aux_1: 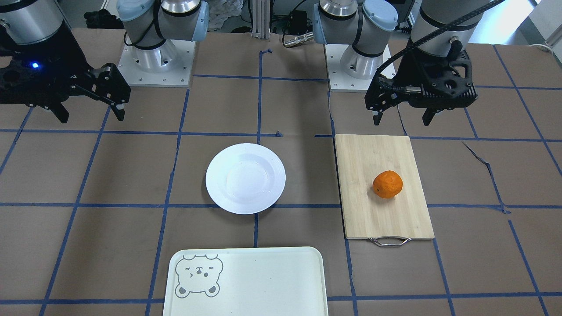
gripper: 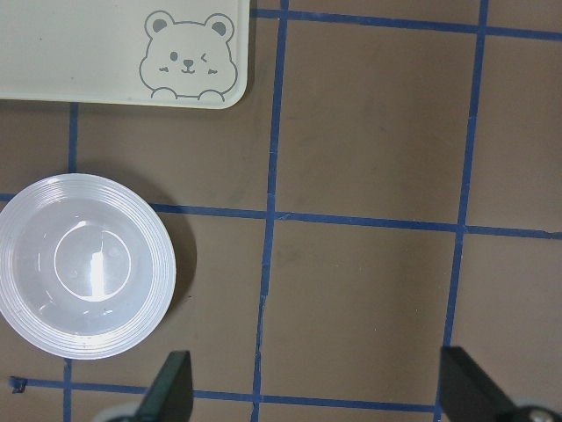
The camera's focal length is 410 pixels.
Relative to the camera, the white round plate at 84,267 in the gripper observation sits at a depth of 50.7 cm.
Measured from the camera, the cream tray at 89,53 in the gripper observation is 48.4 cm away.
